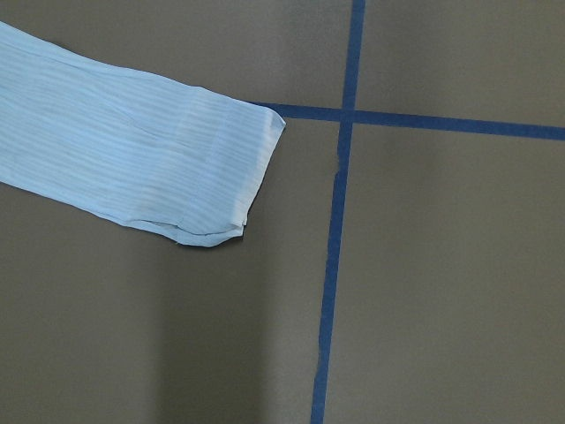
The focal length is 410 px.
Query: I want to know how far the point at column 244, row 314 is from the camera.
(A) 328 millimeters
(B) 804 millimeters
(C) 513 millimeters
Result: A
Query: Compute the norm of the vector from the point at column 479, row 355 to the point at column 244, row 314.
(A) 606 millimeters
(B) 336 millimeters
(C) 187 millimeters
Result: C
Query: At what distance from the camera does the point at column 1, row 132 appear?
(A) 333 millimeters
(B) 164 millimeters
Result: A
